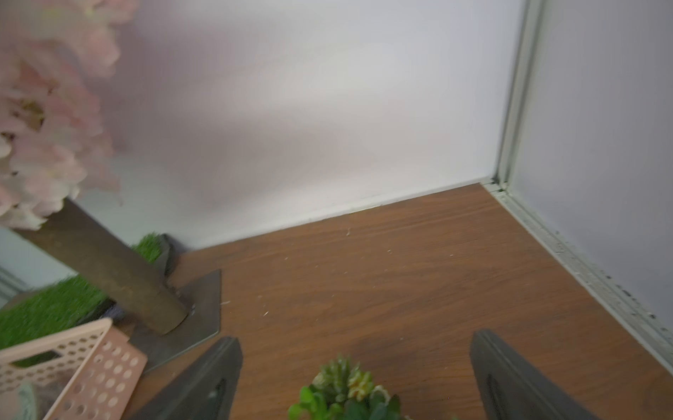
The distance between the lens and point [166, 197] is 51.0 centimetres.
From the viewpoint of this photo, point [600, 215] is 34.0 centimetres away.
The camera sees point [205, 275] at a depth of 50.4 centimetres.
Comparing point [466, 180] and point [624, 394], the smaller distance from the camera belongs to point [624, 394].
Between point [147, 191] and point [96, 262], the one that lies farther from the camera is point [147, 191].
